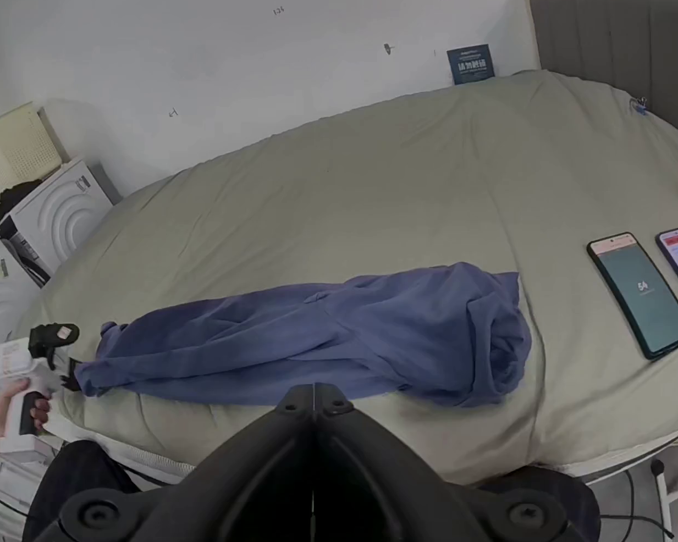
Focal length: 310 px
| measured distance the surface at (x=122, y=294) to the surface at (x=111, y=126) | 49 in. |
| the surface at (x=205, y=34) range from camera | 37 in. |
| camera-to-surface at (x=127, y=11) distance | 32 in. |
